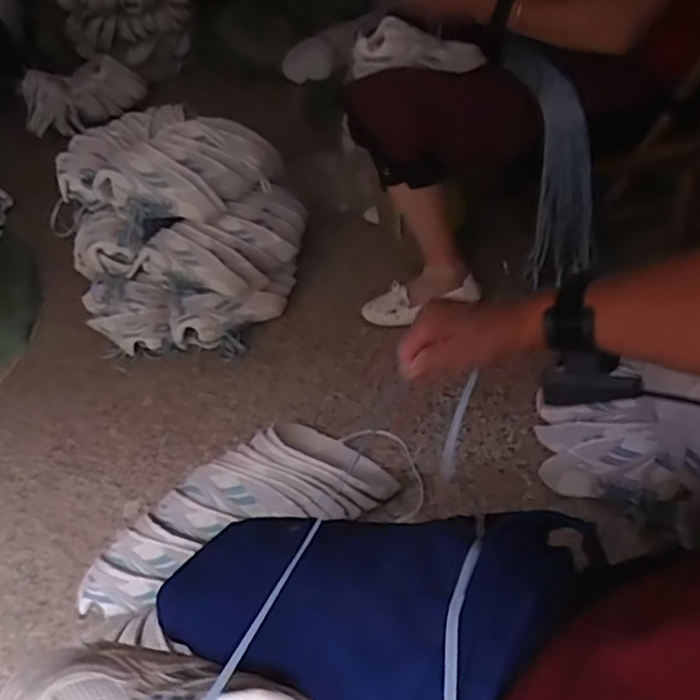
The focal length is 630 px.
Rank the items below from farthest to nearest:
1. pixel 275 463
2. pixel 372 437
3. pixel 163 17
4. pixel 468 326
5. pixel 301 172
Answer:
pixel 163 17 > pixel 301 172 > pixel 372 437 > pixel 275 463 > pixel 468 326

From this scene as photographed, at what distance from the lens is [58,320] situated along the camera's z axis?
1559mm

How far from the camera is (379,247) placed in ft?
4.815

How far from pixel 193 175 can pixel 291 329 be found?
36.7 cm

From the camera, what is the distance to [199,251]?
1269 mm

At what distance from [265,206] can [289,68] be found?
1269mm

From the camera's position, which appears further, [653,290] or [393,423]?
[393,423]

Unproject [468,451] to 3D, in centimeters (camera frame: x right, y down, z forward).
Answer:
(19.7, 16.8, 104.5)

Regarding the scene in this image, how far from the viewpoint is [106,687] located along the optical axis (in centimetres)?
42.0

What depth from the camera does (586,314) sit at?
0.456 m

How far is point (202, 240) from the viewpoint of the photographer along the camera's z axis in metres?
1.279

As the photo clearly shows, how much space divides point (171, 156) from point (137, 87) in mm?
1337

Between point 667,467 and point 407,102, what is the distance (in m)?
0.683

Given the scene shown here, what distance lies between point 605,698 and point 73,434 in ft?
3.890

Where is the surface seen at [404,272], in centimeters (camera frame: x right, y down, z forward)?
(12.6, -17.8, 144.6)

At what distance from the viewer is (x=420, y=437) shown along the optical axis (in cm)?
109.3

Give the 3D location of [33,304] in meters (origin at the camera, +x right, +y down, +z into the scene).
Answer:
(-0.835, -0.120, 1.664)

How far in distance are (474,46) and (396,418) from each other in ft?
2.316

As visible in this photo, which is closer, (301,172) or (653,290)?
(653,290)

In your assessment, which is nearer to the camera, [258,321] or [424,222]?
[424,222]

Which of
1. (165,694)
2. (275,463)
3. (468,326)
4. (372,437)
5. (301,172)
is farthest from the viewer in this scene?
(301,172)

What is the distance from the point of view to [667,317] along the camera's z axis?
417 mm

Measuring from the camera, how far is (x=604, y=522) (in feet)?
3.047
